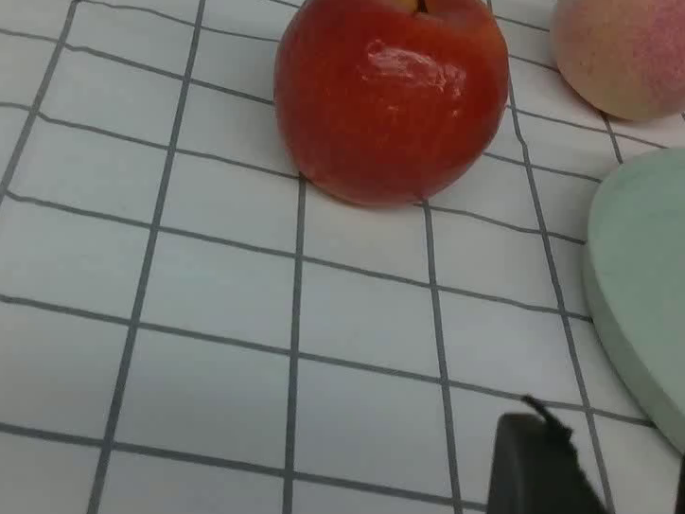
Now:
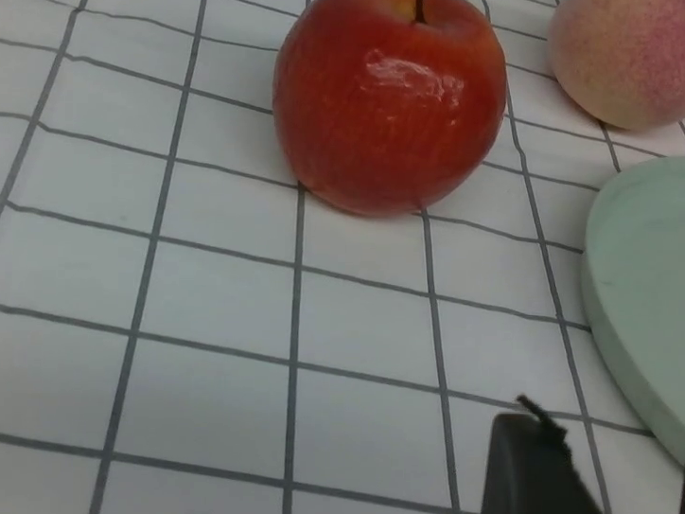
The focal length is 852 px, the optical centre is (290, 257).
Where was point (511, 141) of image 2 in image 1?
[513, 132]
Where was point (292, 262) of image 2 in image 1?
[293, 253]
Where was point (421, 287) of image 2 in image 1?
[422, 278]
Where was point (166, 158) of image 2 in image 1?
[166, 149]
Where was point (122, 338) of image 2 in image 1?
[122, 328]
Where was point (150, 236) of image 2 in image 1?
[151, 226]
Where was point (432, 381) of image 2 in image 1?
[434, 372]
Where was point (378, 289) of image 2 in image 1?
[380, 279]
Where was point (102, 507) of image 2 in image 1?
[102, 497]
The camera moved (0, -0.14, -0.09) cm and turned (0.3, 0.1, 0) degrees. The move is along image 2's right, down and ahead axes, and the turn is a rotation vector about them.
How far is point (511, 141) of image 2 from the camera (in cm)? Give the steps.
Same point in image 1: (513, 132)
Lens distortion: small
With the camera's turn undone = (513, 132) rotated by (-0.3, -0.1, 0) degrees = (511, 137)
Parallax in y = 137 - 141 = -4 px, too small to triangulate
Depth: about 36.5 cm
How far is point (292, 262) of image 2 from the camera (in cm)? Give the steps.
Same point in image 1: (293, 253)
Lens distortion: small
With the camera's turn undone = (293, 253) rotated by (-0.3, -0.1, 0) degrees = (292, 257)
Parallax in y = 257 - 262 = -5 px, too small to triangulate
Depth: about 27.7 cm
